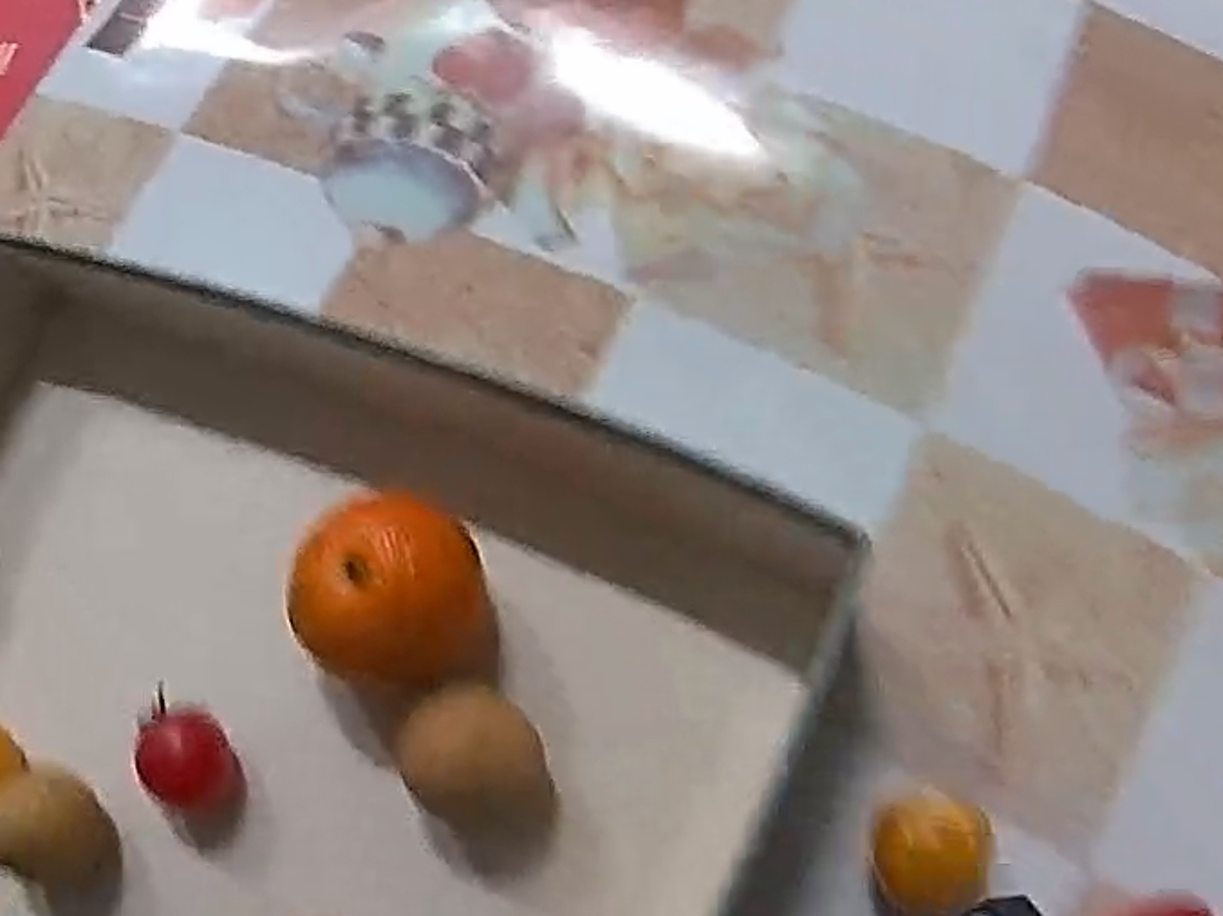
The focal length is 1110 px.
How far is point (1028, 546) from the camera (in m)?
0.20
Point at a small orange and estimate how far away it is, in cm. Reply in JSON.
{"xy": [925, 842], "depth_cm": 17.2}
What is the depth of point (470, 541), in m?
0.20
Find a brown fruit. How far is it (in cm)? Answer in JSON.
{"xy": [474, 761], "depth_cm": 19.0}
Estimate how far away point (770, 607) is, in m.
0.20
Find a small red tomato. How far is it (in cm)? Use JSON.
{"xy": [183, 752], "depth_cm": 20.8}
